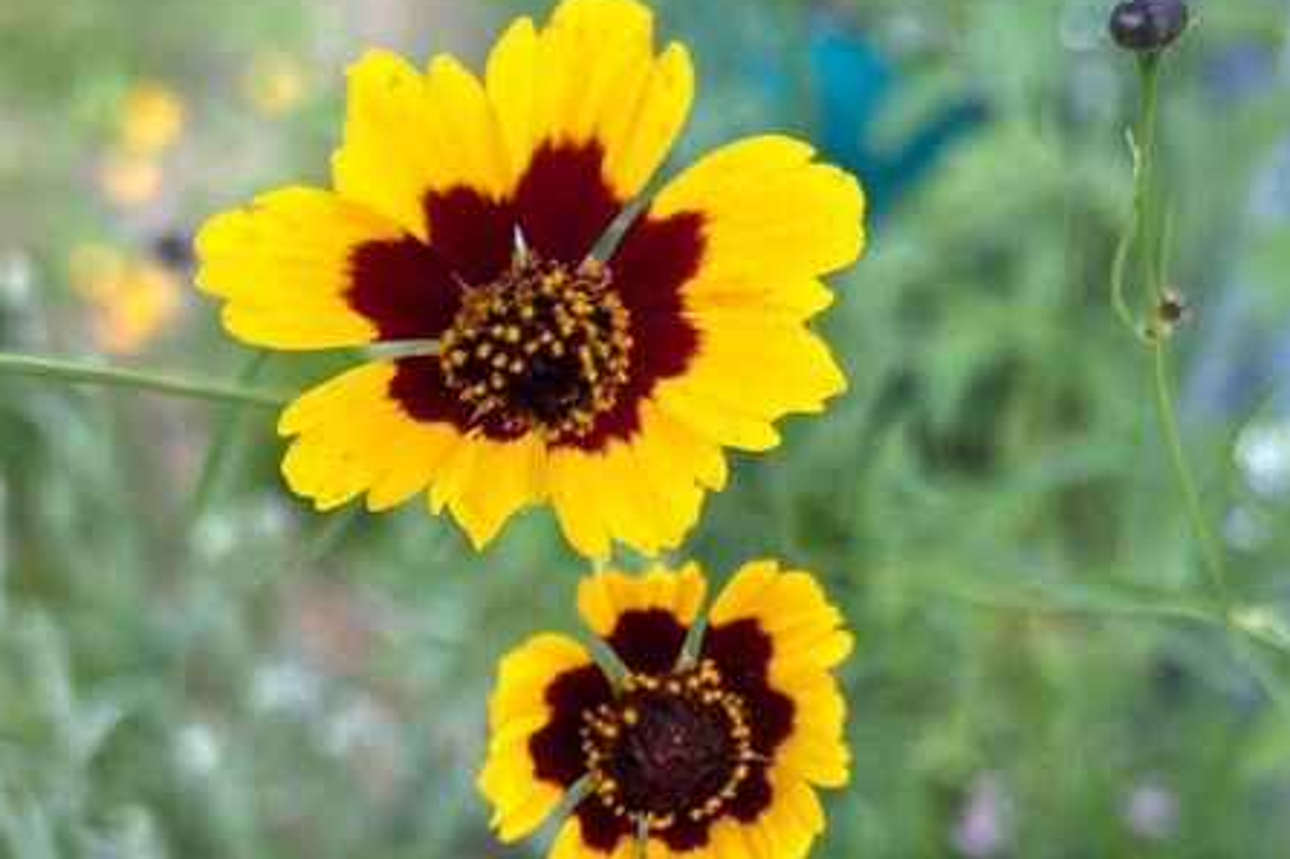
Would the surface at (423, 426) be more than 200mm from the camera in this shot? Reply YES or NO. NO
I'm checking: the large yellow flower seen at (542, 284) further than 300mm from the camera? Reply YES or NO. NO
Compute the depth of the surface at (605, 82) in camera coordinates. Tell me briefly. Along the camera's viewing axis, the surface at (605, 82) is 151mm out.
